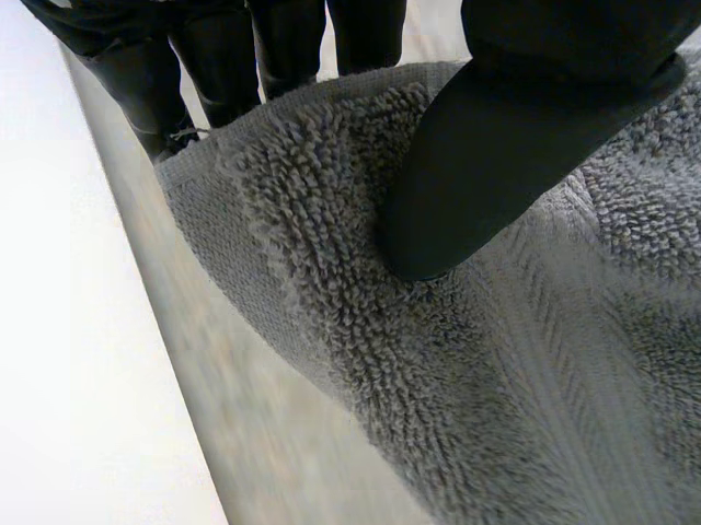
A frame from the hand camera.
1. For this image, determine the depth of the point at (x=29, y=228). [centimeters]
Maybe 57.4cm.
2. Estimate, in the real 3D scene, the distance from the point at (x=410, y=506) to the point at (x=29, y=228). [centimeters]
67.7cm or so.
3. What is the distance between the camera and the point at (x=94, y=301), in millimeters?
Roughly 598mm from the viewpoint.
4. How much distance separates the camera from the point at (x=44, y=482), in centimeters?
I'd estimate 48.3cm.
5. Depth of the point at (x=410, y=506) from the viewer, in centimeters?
65.3cm.
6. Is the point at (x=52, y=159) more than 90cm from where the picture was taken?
no
